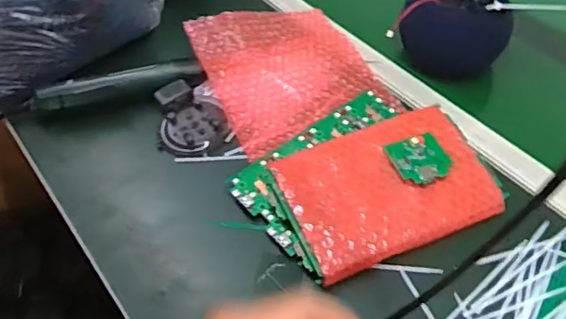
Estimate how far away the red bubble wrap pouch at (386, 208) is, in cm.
54.0
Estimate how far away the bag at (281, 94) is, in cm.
66.7
